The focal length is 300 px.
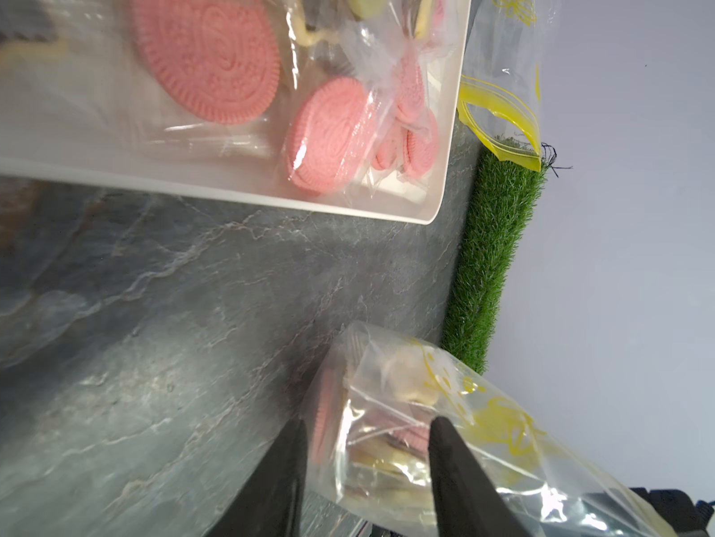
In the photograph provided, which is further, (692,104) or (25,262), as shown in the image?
(692,104)

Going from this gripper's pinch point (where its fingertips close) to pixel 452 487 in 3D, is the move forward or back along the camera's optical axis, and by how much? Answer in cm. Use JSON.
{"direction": "back", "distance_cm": 2.4}

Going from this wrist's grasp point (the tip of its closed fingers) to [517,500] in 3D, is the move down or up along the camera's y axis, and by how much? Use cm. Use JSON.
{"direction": "down", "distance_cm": 4.4}

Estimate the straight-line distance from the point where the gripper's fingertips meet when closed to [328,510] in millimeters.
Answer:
190

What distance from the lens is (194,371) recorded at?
12.4 centimetres

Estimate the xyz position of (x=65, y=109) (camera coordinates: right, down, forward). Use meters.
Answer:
(-0.072, -0.037, 0.075)

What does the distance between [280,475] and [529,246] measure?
63.4 cm

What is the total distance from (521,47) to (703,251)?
449 millimetres

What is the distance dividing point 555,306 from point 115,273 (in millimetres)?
668

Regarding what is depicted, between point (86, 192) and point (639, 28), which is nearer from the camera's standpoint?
point (86, 192)

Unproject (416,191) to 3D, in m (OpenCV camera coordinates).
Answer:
(0.046, -0.056, 0.234)

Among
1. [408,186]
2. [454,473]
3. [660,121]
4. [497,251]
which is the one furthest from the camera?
[660,121]

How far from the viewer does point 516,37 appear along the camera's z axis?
0.976 ft

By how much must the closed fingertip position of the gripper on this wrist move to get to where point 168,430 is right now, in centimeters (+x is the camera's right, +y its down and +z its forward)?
(-7.5, 1.0, 2.3)

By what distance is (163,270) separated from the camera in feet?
0.35

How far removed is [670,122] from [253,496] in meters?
0.70

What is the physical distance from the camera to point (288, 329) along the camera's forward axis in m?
0.16

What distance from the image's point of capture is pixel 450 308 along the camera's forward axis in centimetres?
41.6

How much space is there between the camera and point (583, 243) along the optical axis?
542 mm

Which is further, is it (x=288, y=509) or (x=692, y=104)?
(x=692, y=104)

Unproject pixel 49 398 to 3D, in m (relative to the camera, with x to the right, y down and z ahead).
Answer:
(-0.088, 0.035, 0.088)

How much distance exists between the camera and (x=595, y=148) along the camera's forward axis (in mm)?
516

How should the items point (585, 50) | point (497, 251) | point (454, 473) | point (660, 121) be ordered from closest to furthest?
point (454, 473), point (497, 251), point (660, 121), point (585, 50)

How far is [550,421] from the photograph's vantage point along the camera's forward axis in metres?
0.61

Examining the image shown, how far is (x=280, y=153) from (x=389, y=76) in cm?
5.5

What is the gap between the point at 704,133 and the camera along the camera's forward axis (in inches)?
17.56

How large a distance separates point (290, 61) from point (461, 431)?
0.500ft
